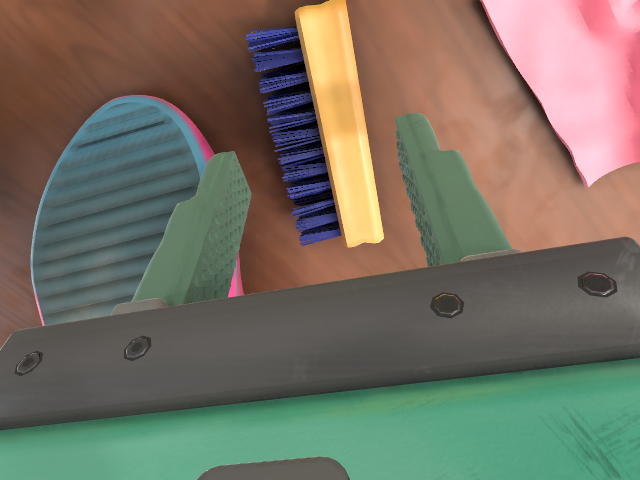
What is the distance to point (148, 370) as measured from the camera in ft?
0.21

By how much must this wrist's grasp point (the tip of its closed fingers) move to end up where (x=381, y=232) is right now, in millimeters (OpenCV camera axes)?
(32, 27, 53)

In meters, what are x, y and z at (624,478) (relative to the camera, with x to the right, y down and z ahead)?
(0.030, 0.023, 0.039)

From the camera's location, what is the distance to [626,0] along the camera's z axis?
0.17 metres

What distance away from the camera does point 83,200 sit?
0.616 feet

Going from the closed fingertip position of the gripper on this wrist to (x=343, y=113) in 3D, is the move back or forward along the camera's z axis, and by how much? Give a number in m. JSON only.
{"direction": "forward", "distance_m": 0.028}

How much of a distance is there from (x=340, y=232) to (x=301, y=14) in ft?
0.33

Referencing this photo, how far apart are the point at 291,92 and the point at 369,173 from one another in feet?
0.20

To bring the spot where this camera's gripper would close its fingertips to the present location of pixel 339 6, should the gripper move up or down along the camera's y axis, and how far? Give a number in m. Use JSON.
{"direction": "up", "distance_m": 0.061}

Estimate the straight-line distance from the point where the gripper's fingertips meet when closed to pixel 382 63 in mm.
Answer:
85

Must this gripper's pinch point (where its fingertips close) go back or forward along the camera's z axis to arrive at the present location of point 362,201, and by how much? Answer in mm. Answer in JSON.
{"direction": "forward", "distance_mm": 45}

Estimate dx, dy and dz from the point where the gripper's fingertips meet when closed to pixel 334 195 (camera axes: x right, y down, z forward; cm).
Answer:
(0.8, 0.9, 4.5)

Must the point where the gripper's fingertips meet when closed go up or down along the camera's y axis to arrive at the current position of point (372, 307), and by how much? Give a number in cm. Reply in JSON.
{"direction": "down", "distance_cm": 4.1}

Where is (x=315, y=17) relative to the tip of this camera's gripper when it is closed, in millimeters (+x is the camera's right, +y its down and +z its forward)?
(-1, -59, 11)

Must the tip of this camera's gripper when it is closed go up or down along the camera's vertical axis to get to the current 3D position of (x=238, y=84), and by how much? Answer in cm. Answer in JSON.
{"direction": "up", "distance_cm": 5.1}

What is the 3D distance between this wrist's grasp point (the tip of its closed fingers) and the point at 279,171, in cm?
8.5

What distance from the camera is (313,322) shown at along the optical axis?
0.06 metres

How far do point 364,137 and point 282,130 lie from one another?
43 millimetres

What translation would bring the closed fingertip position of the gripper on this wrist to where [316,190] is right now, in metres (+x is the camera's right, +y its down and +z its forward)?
(-0.001, 0.006, 0.048)

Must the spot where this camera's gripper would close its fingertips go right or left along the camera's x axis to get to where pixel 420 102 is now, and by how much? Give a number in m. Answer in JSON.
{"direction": "right", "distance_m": 0.053}
